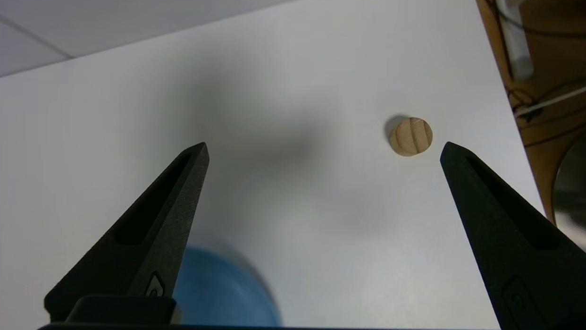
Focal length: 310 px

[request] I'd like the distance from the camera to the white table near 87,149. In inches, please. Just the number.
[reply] 11.9
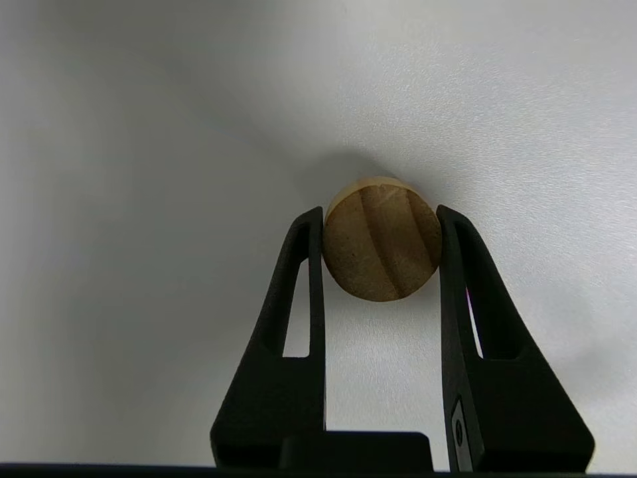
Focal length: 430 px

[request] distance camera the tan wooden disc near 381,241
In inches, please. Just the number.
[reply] 4.5
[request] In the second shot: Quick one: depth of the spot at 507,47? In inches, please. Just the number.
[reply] 5.5
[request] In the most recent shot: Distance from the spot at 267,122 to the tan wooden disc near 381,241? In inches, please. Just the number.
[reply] 2.5
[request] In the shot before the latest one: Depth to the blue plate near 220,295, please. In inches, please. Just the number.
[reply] 10.6
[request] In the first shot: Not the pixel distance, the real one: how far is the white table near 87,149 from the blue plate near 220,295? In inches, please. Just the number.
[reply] 7.6
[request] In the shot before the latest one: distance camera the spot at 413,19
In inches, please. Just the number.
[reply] 11.7
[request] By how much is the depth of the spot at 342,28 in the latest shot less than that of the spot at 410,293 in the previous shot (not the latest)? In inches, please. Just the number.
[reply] 4.9
